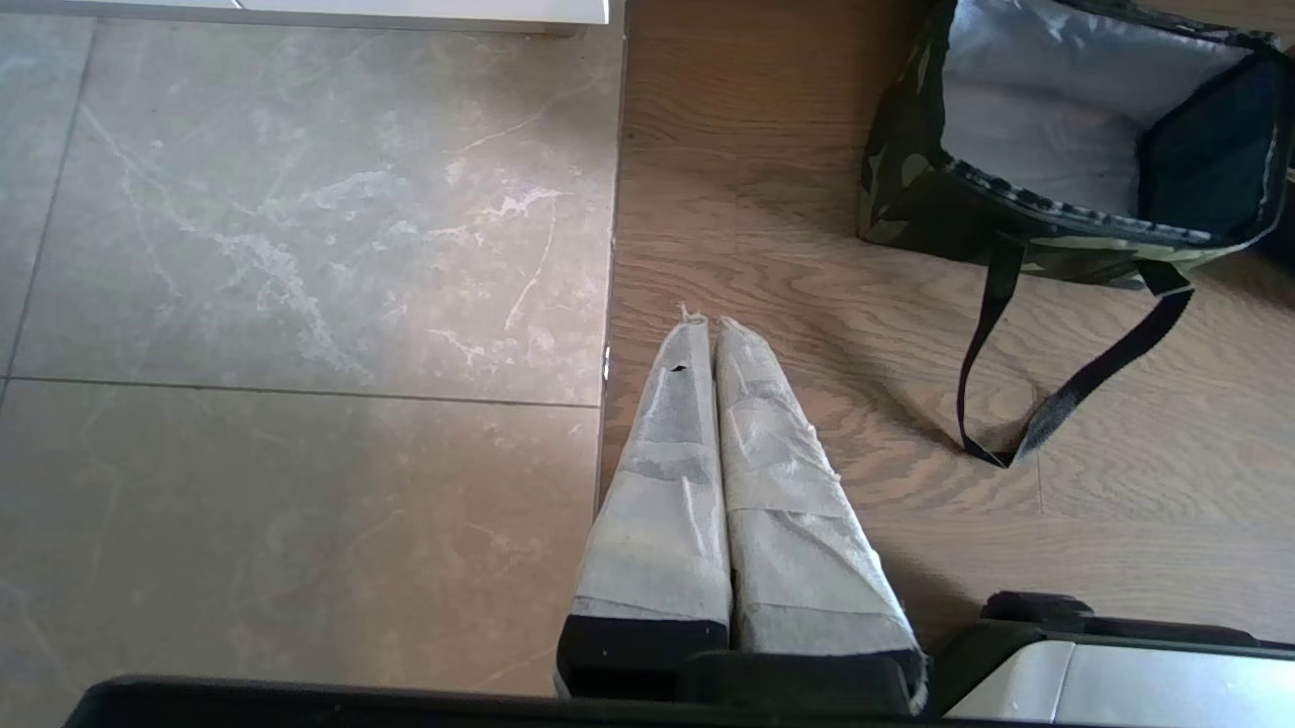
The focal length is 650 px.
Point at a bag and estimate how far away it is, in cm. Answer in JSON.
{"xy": [1076, 160], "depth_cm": 70.1}
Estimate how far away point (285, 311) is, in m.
0.671
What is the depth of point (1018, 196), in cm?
52.5
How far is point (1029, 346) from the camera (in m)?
0.671
